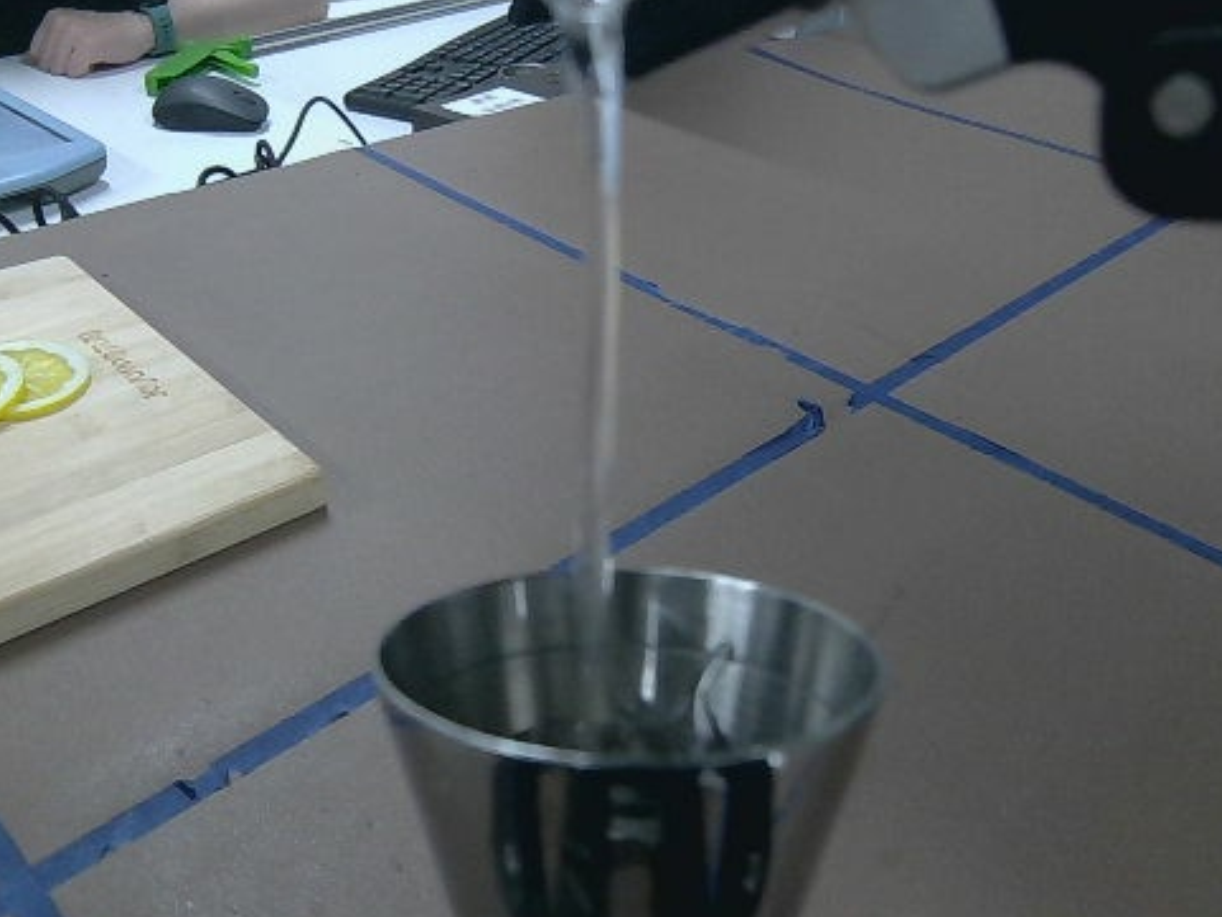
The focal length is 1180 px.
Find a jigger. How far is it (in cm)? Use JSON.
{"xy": [628, 765], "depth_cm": 8.8}
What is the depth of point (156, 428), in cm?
46.1
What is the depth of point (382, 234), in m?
0.666
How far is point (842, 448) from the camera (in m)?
0.499
